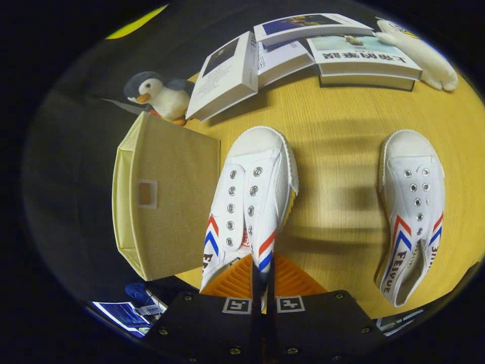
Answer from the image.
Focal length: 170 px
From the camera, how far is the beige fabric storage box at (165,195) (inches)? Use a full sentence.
The distance between the lens and the beige fabric storage box at (165,195) is 8.7 inches.
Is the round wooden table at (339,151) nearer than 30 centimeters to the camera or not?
yep
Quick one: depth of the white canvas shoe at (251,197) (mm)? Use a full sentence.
The distance between the lens and the white canvas shoe at (251,197) is 132 millimeters.
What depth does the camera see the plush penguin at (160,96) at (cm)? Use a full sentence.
The plush penguin at (160,96) is at a depth of 32.6 centimeters.
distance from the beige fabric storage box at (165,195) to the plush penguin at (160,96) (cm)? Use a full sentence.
The Euclidean distance from the beige fabric storage box at (165,195) to the plush penguin at (160,96) measures 30.3 centimeters.
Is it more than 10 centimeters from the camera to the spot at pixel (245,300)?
nope
